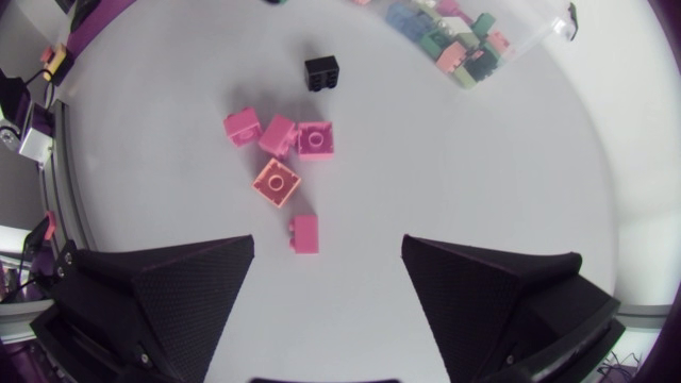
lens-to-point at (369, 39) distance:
27 cm
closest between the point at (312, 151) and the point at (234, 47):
The point at (312, 151)
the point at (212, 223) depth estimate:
21 cm
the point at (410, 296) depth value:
21 cm
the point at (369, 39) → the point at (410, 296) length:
30 cm
